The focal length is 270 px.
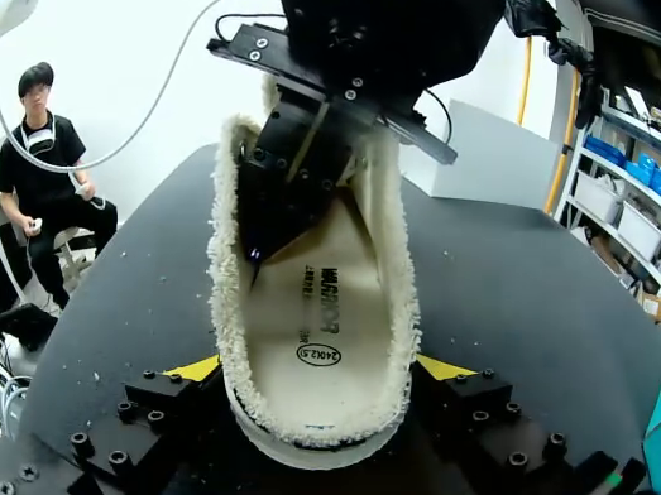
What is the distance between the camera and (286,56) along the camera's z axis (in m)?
0.095

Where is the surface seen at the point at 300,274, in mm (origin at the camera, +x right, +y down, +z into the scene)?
(-15, 14, 134)

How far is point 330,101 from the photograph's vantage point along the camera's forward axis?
0.107m

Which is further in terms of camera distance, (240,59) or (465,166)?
(465,166)

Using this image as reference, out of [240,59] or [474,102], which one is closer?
[240,59]

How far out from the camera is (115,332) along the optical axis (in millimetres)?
115

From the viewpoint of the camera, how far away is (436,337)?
0.465ft

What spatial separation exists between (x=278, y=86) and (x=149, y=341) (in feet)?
0.483

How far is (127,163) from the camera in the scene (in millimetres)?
1236

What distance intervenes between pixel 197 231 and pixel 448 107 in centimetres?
32.1

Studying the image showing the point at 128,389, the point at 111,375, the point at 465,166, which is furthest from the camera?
the point at 465,166

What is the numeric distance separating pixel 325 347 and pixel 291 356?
0.014 metres

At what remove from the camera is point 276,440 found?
63 mm

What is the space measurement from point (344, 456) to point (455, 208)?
32.3 cm

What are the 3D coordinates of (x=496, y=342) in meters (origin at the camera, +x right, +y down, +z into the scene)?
(0.106, 0.058, 0.138)

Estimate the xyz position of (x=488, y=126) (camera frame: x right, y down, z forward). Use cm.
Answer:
(22.2, -17.3, 30.0)

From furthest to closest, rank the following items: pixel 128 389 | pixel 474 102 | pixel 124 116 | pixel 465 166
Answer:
1. pixel 474 102
2. pixel 124 116
3. pixel 465 166
4. pixel 128 389

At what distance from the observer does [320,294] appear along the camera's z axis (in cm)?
12.5

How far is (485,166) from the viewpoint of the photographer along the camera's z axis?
336mm

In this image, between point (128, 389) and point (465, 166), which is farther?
point (465, 166)

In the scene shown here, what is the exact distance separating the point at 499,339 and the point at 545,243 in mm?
243

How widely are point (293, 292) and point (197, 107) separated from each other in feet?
4.887

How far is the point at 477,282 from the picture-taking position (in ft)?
0.627
